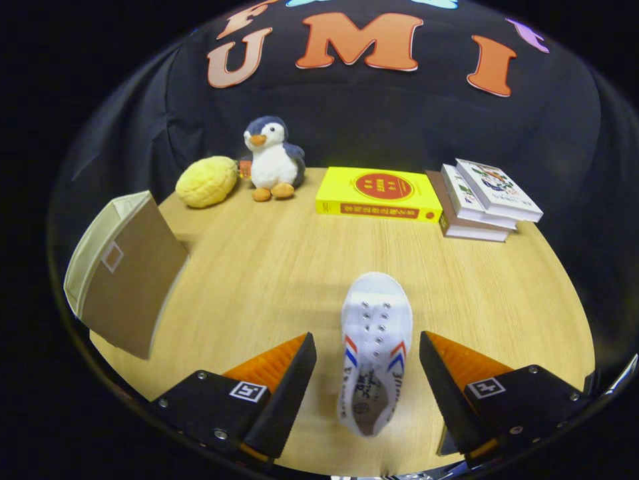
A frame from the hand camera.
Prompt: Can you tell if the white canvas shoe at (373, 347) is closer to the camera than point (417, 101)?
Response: Yep

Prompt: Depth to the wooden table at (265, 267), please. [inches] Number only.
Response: 13.7

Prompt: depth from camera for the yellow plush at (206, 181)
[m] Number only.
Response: 0.459

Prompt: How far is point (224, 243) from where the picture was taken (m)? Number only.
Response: 0.399

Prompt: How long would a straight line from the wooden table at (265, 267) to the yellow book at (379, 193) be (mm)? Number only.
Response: 271

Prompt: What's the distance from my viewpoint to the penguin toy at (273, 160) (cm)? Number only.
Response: 45.7

